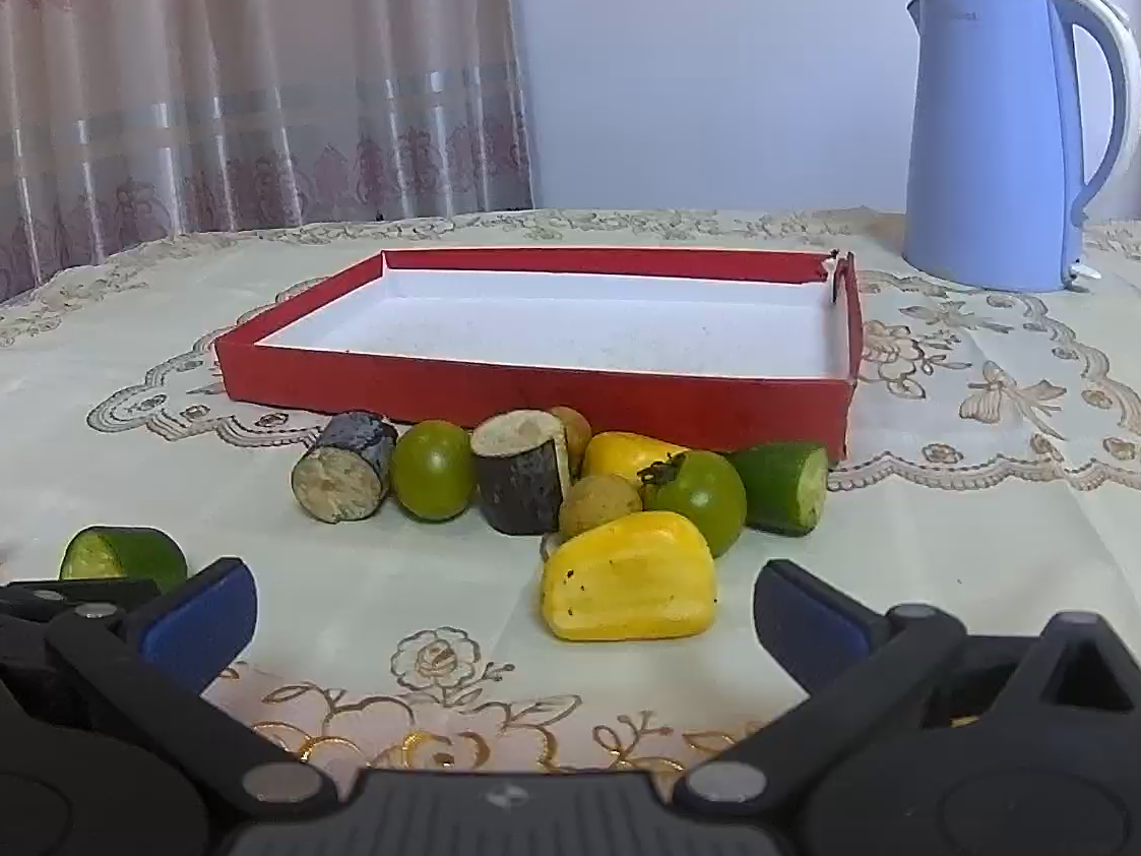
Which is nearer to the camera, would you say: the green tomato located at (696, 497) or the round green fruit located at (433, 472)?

green tomato

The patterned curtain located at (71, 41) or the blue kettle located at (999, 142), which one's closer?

blue kettle

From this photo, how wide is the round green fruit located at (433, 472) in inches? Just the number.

1.3

